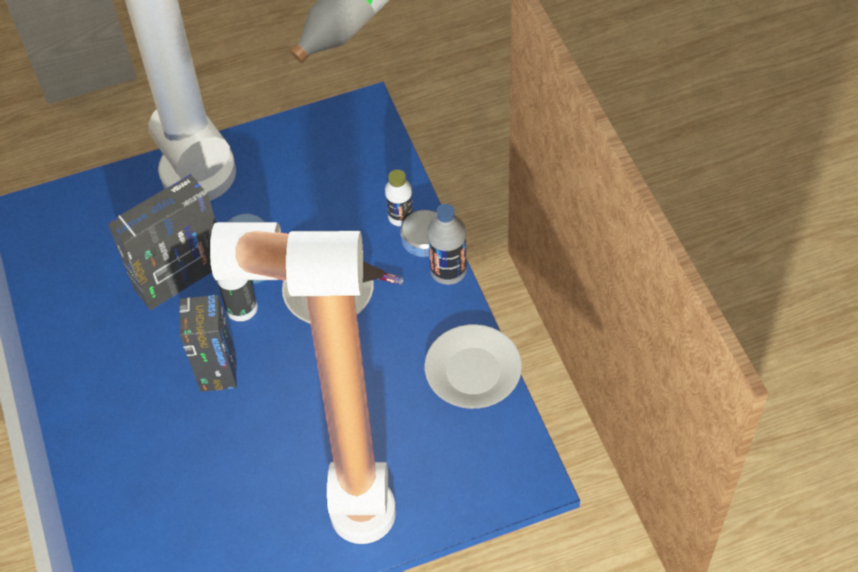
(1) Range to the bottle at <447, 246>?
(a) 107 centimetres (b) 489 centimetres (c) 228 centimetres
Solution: (c)
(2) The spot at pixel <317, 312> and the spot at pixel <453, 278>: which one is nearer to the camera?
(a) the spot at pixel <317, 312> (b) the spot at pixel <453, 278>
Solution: (a)
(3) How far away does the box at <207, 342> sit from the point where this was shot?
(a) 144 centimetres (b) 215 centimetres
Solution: (b)
